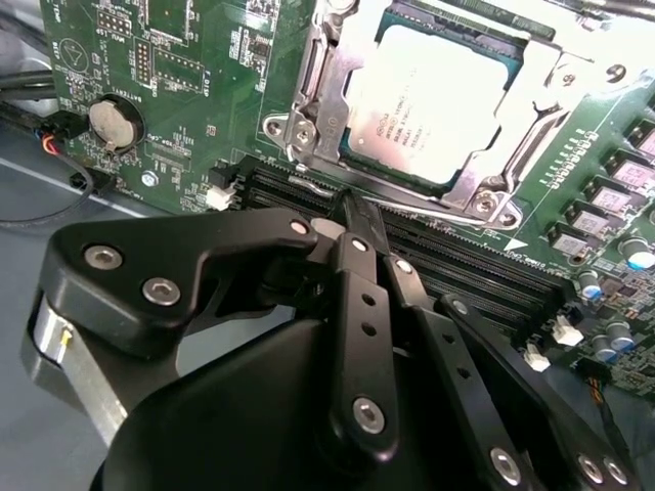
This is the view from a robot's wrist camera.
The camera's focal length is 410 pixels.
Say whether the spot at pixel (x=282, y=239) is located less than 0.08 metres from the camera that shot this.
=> No
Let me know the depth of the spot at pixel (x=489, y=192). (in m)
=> Roughly 0.142 metres
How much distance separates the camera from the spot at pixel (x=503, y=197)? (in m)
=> Roughly 0.143 metres
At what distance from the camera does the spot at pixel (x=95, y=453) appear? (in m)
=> Roughly 0.119 metres
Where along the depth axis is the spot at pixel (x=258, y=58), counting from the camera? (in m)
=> Roughly 0.140 metres
